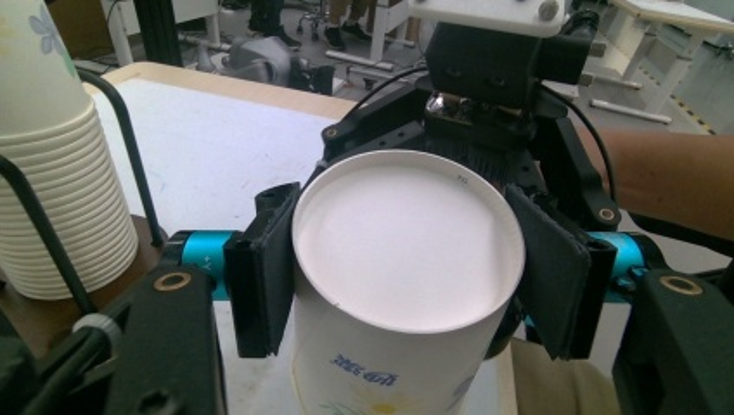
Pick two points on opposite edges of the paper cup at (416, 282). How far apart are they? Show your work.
Real size ~ 4.9 cm
Endpoints: (296, 282), (516, 282)
Apparent size = 516 - 296 = 220 px
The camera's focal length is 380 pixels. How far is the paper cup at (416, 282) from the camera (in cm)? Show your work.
Depth = focal length * real size / apparent size = 380 * 4.9 / 220 = 8.5 cm
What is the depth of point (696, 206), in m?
0.26
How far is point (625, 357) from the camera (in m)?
0.07
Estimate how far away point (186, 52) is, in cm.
224.6
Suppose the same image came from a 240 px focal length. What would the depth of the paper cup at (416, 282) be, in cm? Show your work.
Depth = focal length * real size / apparent size = 240 * 4.9 / 220 = 5.3 cm
